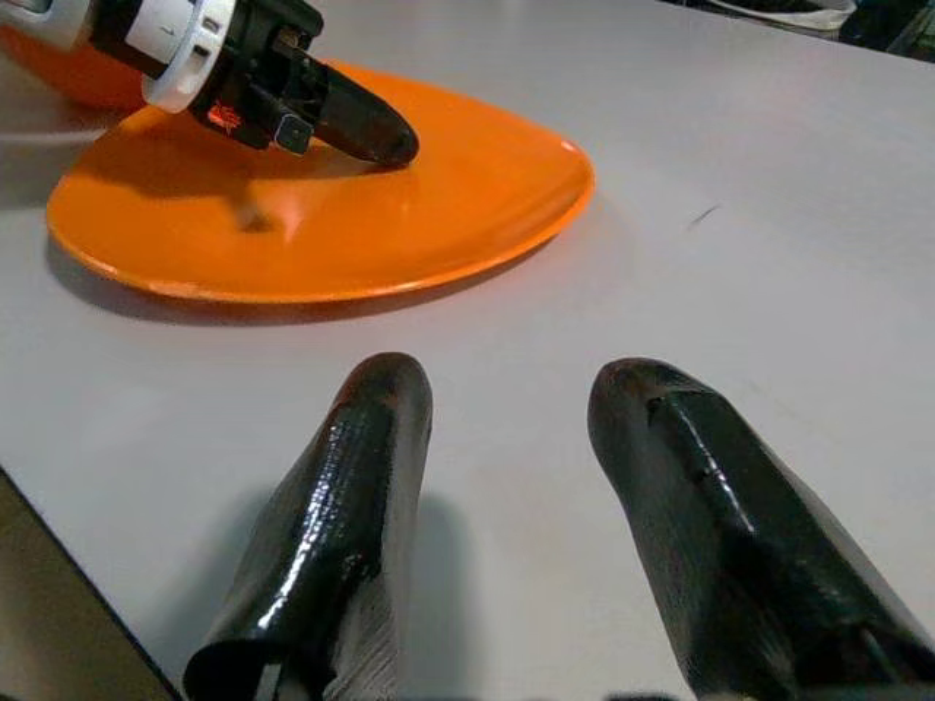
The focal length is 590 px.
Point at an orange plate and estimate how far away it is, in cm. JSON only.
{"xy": [173, 211], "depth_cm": 24.7}
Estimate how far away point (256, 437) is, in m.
0.16
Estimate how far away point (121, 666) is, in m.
0.12
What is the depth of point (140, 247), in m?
0.22
